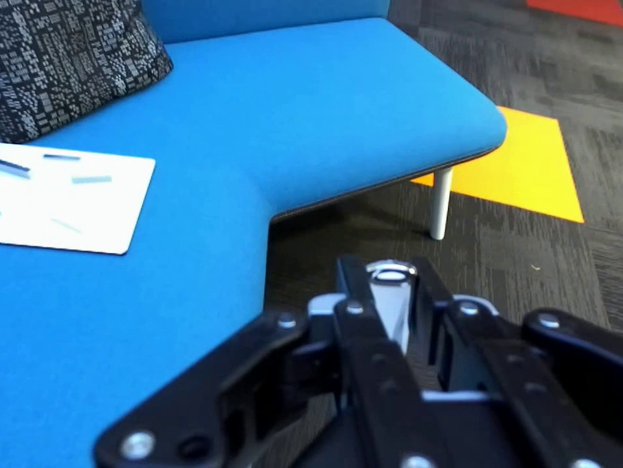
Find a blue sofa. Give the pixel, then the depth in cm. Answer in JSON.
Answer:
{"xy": [188, 293], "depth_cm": 63.4}

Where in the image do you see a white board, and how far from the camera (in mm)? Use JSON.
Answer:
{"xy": [46, 195], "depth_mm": 680}

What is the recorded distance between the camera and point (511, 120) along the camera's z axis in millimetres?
1812

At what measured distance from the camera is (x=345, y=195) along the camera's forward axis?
3.012 ft

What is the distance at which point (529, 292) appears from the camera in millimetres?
1282

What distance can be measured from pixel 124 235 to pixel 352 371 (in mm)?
626

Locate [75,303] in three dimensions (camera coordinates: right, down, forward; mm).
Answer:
(-299, 89, 595)

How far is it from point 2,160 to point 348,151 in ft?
1.861

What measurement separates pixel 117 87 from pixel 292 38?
17.69 inches

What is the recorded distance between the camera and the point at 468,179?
154.7cm

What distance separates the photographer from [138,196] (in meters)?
0.707

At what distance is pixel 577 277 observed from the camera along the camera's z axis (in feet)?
4.396

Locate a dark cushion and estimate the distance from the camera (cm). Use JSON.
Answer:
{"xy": [52, 59], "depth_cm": 74.2}

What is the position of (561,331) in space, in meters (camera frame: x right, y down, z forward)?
(0.060, 0.024, 0.117)

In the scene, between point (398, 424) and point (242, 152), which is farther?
point (242, 152)

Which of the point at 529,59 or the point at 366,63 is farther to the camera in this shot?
the point at 529,59

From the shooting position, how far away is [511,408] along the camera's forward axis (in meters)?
0.086

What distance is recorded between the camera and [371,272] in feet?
0.512

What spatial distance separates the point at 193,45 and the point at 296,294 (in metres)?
0.618

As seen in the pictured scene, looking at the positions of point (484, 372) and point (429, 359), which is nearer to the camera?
point (484, 372)
